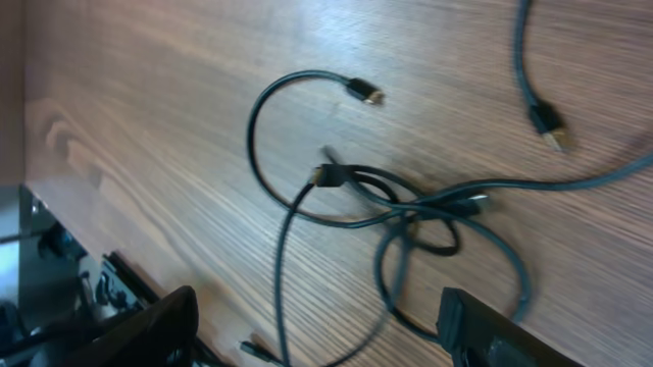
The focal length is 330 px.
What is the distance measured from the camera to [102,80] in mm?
506

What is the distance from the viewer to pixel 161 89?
16.81 inches

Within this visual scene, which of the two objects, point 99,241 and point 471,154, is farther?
point 99,241

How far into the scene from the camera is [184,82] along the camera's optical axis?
40.0cm

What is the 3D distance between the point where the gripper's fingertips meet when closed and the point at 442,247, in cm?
18.8

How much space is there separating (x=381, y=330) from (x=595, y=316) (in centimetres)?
15.7

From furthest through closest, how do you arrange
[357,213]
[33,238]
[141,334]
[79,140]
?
[33,238], [79,140], [357,213], [141,334]

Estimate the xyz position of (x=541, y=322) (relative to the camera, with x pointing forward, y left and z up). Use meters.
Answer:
(0.227, -0.151, -0.097)

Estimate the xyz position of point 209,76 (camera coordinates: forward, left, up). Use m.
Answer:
(0.375, 0.129, 0.121)

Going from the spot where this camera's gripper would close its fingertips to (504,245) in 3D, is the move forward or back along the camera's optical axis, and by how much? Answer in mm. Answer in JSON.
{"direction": "forward", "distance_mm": 137}

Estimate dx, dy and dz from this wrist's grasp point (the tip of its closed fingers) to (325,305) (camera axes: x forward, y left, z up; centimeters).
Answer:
(23.1, -0.3, -8.6)

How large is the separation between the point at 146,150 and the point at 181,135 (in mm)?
86

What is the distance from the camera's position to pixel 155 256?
48.6 centimetres

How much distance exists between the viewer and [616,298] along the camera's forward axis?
20.3cm

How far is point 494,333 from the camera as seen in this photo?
0.068 metres

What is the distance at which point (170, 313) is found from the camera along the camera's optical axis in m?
0.077

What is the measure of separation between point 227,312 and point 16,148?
2.190ft

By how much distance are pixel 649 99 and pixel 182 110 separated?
42.5 centimetres

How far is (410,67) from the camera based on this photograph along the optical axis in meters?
0.253

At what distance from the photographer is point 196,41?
37.9 centimetres

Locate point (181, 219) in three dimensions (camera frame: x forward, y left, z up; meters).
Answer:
(0.439, 0.189, -0.049)

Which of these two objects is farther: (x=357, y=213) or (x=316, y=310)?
(x=316, y=310)

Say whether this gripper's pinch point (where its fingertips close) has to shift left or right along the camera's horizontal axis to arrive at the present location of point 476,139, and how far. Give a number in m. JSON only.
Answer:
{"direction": "right", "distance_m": 0.110}

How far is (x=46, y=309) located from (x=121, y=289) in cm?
260.1

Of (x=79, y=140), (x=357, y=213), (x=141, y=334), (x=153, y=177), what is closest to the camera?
(x=141, y=334)

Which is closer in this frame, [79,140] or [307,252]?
[307,252]

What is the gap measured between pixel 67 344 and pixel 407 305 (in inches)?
15.02
